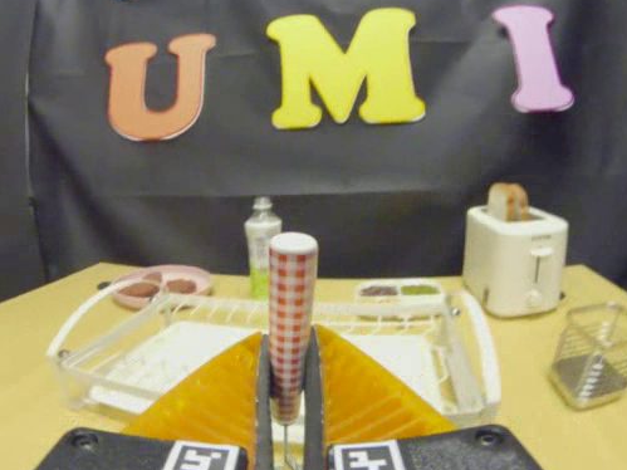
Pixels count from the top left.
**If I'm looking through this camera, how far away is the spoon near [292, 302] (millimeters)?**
114

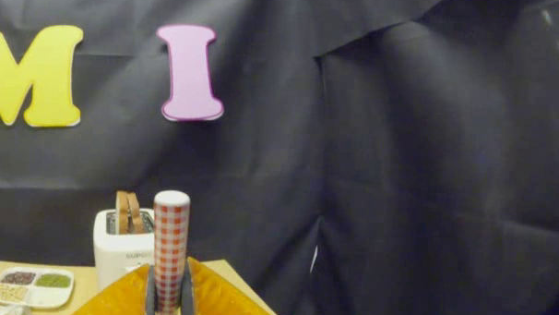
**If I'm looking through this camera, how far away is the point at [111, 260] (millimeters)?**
341

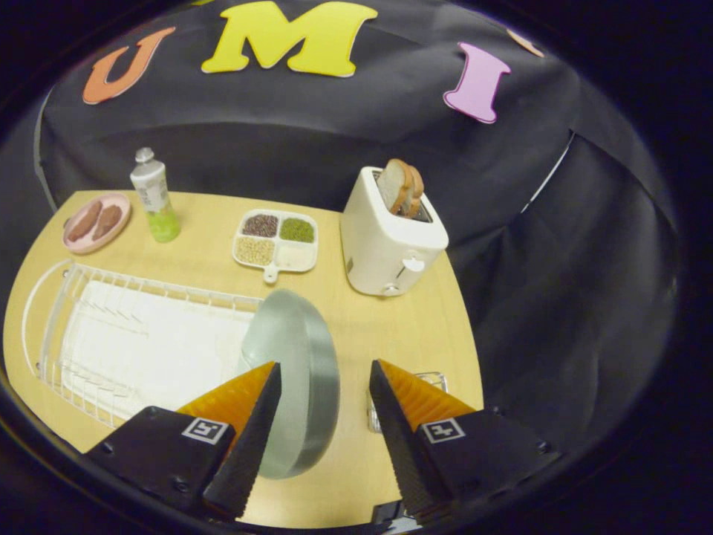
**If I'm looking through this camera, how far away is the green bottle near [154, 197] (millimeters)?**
277

